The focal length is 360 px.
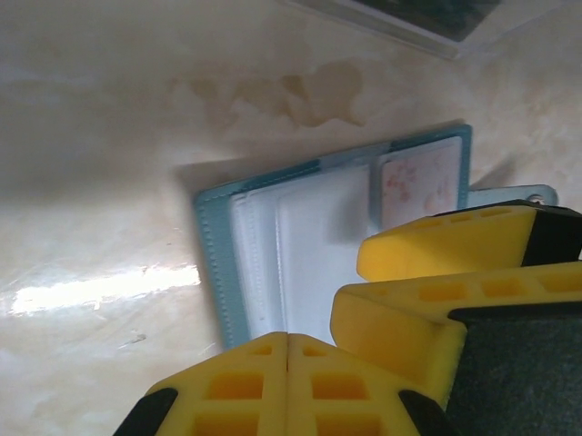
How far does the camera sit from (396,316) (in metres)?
0.076

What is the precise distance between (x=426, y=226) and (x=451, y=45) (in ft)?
0.329

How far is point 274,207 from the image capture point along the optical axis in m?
0.157

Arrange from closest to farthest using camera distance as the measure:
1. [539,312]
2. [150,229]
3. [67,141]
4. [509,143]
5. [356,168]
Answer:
[539,312], [67,141], [150,229], [356,168], [509,143]

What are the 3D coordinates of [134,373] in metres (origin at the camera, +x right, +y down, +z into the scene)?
(-0.064, 0.065, 0.150)

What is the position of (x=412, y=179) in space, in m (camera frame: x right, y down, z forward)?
(0.067, -0.022, 0.189)

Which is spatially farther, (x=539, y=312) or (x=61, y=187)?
(x=61, y=187)

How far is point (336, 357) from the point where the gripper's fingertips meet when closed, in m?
0.021

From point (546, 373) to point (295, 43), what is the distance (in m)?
0.129

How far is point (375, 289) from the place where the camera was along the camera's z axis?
0.090 meters

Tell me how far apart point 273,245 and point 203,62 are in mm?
80

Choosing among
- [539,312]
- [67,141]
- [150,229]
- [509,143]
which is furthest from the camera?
[509,143]

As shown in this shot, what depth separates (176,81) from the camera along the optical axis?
0.403ft

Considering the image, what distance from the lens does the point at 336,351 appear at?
0.079 metres

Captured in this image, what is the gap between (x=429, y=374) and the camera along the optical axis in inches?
2.69

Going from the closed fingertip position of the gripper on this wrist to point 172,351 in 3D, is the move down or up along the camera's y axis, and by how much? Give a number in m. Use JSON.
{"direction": "down", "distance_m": 0.023}

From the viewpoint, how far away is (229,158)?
0.140m

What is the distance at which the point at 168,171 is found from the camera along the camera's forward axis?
0.131m

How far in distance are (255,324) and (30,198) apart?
0.347 ft

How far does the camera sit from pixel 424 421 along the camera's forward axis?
0.054 meters

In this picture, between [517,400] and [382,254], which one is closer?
[517,400]

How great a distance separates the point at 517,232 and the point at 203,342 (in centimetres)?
13.4

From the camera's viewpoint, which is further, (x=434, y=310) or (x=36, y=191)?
(x=36, y=191)

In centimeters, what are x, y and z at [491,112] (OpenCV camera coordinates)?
(11.9, -6.3, 20.5)

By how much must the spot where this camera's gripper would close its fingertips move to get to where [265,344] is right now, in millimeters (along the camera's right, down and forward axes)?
(-5, -6, -11)

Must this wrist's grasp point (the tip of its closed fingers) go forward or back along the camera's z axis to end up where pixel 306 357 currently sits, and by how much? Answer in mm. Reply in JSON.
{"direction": "back", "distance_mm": 18}

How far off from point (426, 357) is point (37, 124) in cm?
12.4
